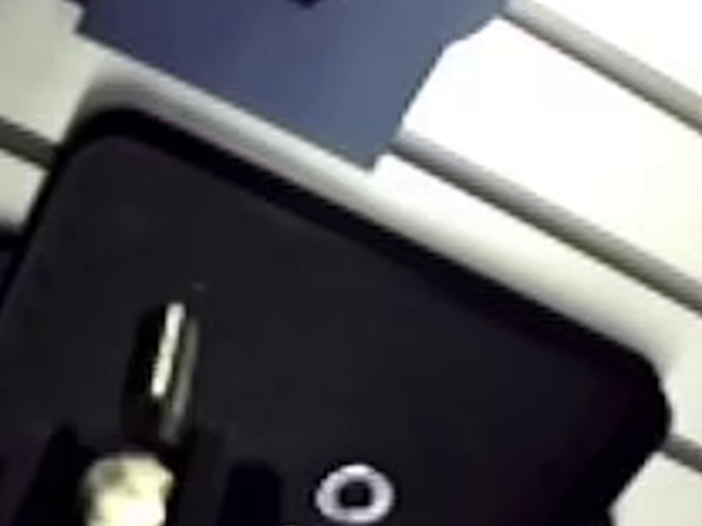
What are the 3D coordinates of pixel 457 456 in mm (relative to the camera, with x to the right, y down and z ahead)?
(34, 62, 413)

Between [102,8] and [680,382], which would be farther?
[680,382]

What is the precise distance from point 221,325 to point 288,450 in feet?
0.165

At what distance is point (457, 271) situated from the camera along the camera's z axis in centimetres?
38.4

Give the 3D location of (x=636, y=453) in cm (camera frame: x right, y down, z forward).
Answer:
(9.0, 6.0, 39.9)

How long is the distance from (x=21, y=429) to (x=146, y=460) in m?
0.240

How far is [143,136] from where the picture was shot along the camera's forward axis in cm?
34.9

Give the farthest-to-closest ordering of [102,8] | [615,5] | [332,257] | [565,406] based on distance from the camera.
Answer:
[565,406], [332,257], [615,5], [102,8]

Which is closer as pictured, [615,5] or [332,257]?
[615,5]

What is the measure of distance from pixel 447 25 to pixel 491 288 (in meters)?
0.125

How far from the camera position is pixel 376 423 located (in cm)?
40.6

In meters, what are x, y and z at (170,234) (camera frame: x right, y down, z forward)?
(-0.052, -0.008, 0.372)

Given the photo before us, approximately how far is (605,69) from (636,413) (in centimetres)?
11.2

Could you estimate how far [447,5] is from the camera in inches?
10.88

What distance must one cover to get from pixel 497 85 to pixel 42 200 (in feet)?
0.433

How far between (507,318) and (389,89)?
119 millimetres

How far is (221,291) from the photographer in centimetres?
38.2

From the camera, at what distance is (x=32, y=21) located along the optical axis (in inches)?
13.58

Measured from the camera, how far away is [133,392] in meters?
0.188

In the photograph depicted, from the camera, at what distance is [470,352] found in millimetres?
396

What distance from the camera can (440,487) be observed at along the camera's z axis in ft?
1.375

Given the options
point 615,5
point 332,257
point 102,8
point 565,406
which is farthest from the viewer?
point 565,406
